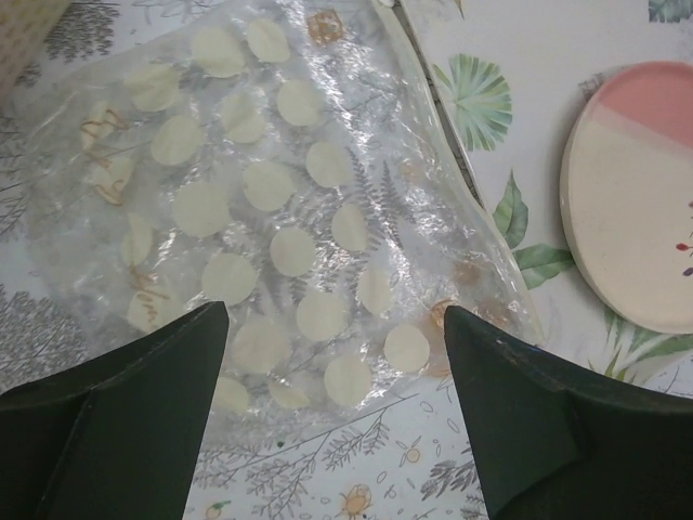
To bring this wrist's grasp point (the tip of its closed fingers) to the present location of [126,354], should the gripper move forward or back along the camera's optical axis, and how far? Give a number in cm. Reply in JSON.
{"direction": "back", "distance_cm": 5.4}

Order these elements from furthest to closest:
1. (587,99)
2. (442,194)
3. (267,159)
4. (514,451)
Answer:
(587,99)
(442,194)
(267,159)
(514,451)

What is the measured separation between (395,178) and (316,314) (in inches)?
4.23

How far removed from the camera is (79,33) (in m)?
0.251

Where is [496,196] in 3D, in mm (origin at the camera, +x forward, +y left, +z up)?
(304, -114, 48)

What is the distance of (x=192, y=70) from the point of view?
265 millimetres

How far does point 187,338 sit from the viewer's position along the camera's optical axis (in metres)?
0.114

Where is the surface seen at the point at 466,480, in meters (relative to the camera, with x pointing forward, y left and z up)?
(0.295, -0.090, -0.151)

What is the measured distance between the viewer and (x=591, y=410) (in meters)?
0.065

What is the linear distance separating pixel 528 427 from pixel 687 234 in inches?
13.63

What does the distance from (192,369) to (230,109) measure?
20.0cm

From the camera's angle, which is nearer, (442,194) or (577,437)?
(577,437)

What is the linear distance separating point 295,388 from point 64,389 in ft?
0.672

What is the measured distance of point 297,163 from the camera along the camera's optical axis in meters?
0.278

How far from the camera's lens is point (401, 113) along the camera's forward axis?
29.6 cm

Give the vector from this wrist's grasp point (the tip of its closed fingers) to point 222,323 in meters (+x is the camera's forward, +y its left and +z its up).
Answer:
(0.001, 0.040, -0.003)

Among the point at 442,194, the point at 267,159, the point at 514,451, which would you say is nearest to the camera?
the point at 514,451

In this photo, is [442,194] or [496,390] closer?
[496,390]

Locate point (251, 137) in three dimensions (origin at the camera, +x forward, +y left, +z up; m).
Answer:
(0.271, 0.055, 0.081)

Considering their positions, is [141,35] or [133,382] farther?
[141,35]

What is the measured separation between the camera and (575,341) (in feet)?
1.034

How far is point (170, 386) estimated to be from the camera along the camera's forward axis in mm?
103

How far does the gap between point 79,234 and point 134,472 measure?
203 mm

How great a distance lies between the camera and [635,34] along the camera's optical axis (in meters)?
0.337

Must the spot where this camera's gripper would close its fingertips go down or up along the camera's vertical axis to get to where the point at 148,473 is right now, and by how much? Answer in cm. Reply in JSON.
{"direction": "down", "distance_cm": 2.8}

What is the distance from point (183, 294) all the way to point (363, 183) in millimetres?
135

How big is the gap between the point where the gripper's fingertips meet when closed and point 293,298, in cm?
12.6
